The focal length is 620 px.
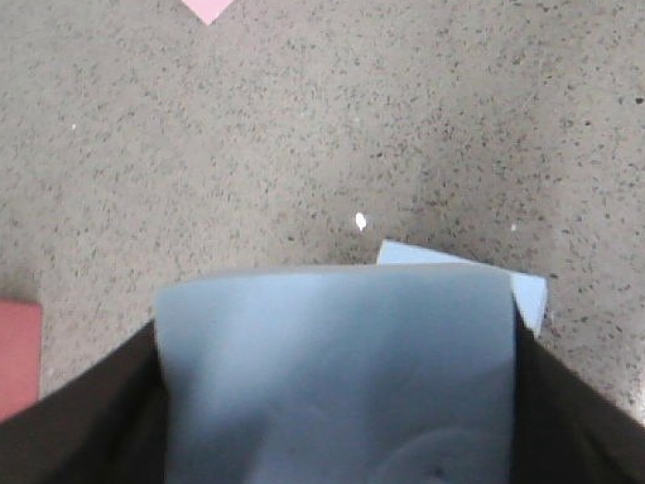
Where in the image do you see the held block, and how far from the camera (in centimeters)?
(529, 302), 20.9 centimeters

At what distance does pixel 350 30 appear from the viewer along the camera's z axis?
0.322 m

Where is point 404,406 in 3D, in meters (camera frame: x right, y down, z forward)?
(0.013, 0.025, 0.095)

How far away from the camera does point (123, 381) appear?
8.8 cm

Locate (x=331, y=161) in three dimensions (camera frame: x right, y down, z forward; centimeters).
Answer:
(0.4, -4.1, 31.1)

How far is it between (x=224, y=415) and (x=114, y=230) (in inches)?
10.78

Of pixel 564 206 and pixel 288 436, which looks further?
pixel 564 206

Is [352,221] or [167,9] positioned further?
[167,9]

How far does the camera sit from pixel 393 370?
95 mm

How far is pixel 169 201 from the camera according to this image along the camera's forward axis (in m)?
0.340

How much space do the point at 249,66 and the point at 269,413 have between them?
275 mm

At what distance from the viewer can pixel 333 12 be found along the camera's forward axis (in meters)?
0.328

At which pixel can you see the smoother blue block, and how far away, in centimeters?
(338,399), 9.5 centimeters

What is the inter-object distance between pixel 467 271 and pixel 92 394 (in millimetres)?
56

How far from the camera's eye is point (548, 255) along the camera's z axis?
0.267 meters

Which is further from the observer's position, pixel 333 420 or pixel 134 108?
pixel 134 108

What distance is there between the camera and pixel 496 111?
0.287 metres

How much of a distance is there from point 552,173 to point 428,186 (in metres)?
0.056

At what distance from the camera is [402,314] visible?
95 millimetres
